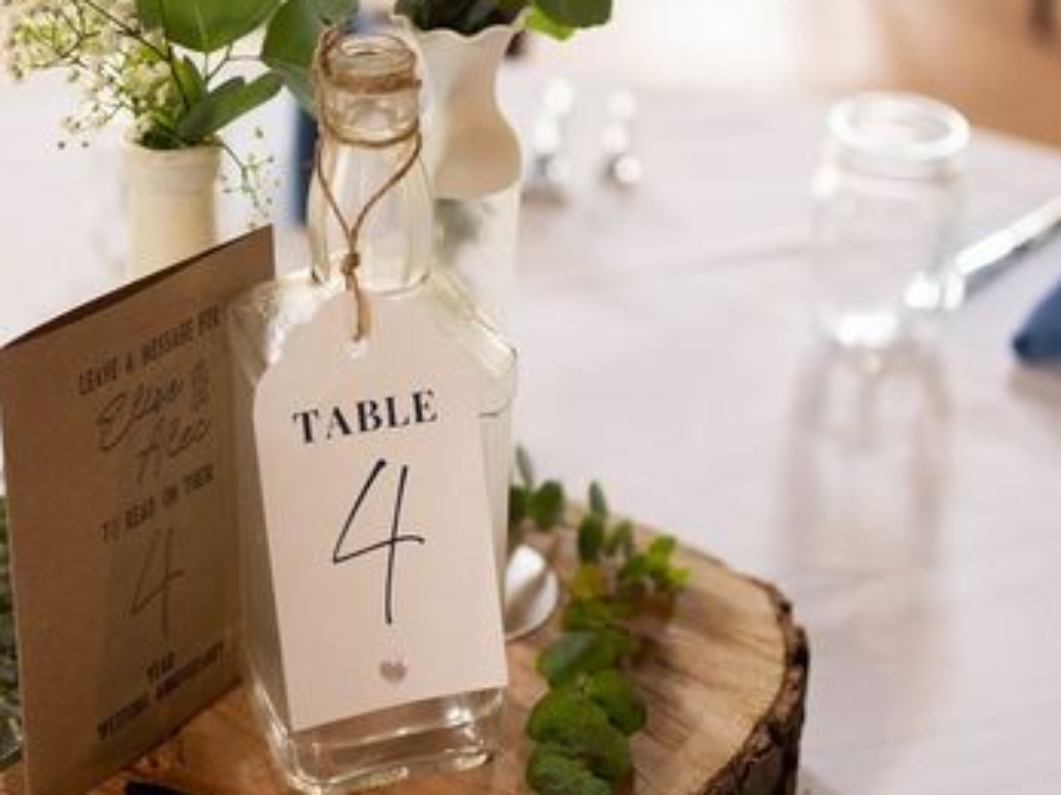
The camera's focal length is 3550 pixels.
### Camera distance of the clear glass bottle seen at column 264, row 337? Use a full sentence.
Looking through the camera, the clear glass bottle seen at column 264, row 337 is about 1123mm away.

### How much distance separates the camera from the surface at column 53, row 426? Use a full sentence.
The surface at column 53, row 426 has a depth from the camera of 1088mm.

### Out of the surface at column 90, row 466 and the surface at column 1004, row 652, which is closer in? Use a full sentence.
Looking at the surface at column 90, row 466 and the surface at column 1004, row 652, the camera sits closer to the surface at column 90, row 466.

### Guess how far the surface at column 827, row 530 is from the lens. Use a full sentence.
Looking through the camera, the surface at column 827, row 530 is about 1377mm away.

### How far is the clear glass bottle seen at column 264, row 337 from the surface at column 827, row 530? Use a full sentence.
The segment joining the clear glass bottle seen at column 264, row 337 and the surface at column 827, row 530 has a length of 340mm.

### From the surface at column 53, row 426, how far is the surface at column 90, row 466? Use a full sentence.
The vector from the surface at column 53, row 426 to the surface at column 90, row 466 has a length of 24mm.

